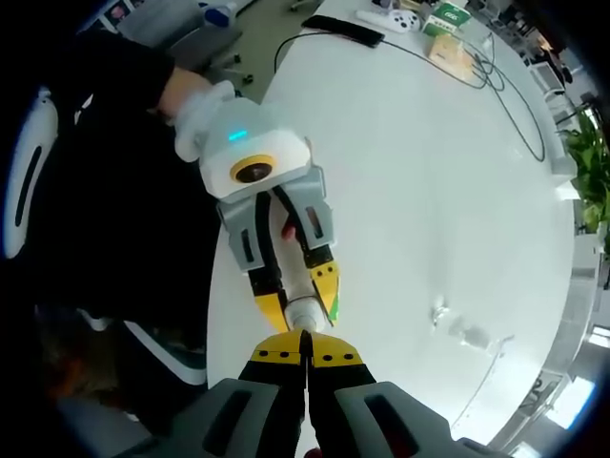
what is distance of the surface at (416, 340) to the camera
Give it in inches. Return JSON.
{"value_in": 9.5}
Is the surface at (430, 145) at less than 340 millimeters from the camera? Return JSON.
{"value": true}
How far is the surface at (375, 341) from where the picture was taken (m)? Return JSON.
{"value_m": 0.238}
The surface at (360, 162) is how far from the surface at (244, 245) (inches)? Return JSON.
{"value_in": 6.9}
